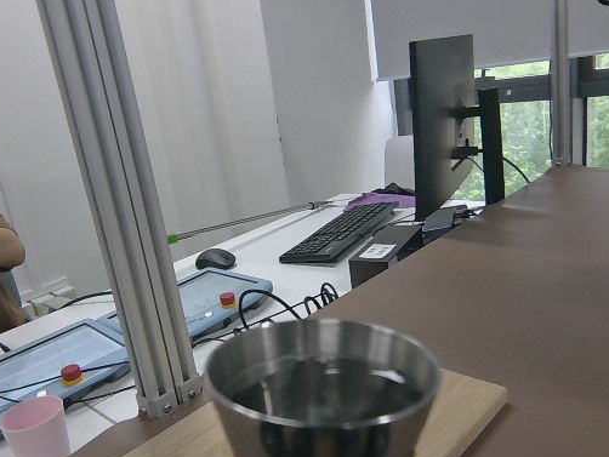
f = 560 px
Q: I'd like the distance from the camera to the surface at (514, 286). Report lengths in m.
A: Depth: 0.805m.
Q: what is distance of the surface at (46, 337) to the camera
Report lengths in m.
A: 0.992m.
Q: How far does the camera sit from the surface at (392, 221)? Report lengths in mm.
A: 1527mm or so.
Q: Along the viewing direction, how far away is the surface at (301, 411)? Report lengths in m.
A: The surface at (301, 411) sits about 0.122m away.
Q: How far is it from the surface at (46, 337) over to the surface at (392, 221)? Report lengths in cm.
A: Estimated: 90.9cm.
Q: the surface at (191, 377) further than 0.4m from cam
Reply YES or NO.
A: YES
